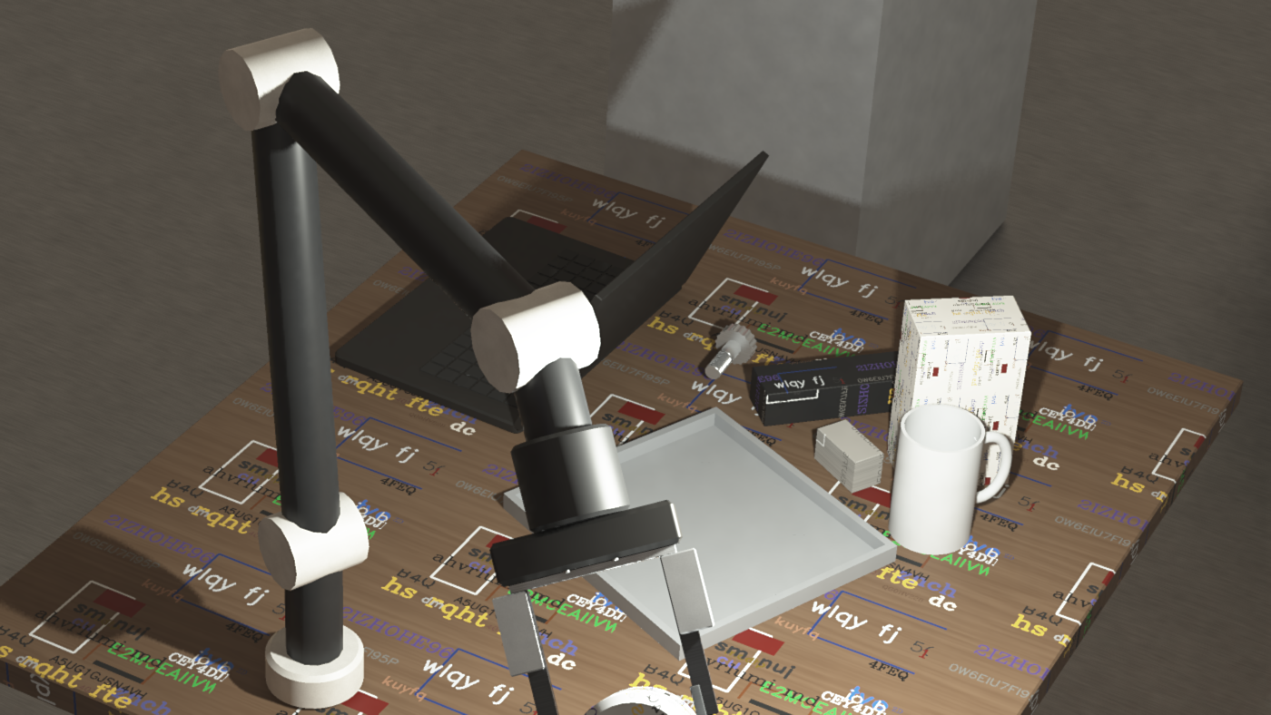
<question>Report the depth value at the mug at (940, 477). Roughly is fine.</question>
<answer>From where the picture was taken, the mug at (940, 477) is about 8 ft away.</answer>
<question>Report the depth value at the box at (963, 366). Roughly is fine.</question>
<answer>From where the picture was taken, the box at (963, 366) is about 9 ft away.</answer>
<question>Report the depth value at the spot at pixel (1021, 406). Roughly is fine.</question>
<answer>From where the picture was taken, the spot at pixel (1021, 406) is about 9 ft away.</answer>
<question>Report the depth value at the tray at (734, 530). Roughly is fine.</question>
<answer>From where the picture was taken, the tray at (734, 530) is about 9 ft away.</answer>
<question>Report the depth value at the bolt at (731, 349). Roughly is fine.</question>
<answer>From where the picture was taken, the bolt at (731, 349) is about 9 ft away.</answer>
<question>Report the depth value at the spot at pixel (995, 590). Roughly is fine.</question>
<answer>From where the picture was taken, the spot at pixel (995, 590) is about 8 ft away.</answer>
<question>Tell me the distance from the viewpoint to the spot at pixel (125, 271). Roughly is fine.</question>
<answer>Measured from the camera, the spot at pixel (125, 271) is 14 ft away.</answer>
